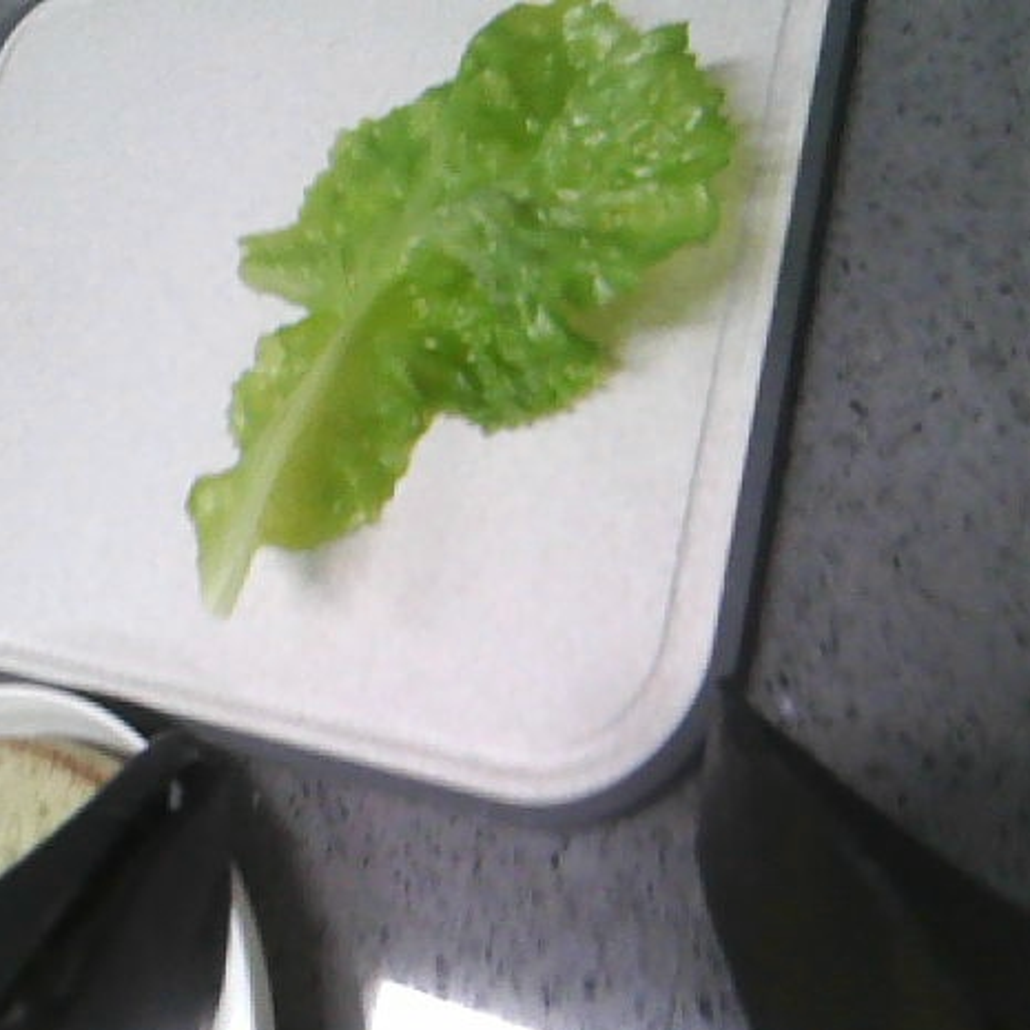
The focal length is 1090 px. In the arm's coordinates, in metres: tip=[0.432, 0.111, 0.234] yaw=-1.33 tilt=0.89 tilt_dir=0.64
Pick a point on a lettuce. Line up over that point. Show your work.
Lettuce: pixel (479, 215)
Going straight down, the gripper lands at: (722, 898)
Offset right in the picture ~ -0.028 m
Offset up in the picture ~ 0.146 m
Picture right, in the arm's axes = (cos(yaw), sin(yaw)) = (cos(-1.33), sin(-1.33)) = (0.238, -0.971)
Picture up, in the arm's axes = (-sin(yaw), cos(yaw)) = (0.971, 0.238)
Move = offset right * picture right + offset up * picture up = -0.028 * (0.238, -0.971) + 0.146 * (0.971, 0.238) = (0.135, 0.062) m
New position = tip + move = (0.432, 0.111) + (0.135, 0.062) = (0.567, 0.173) m
Distance to move = sqrt(0.135**2 + 0.062**2) = 0.149 m
Lined up to begin with (within 0.02 m)? 0.149 >= 0.02, so no
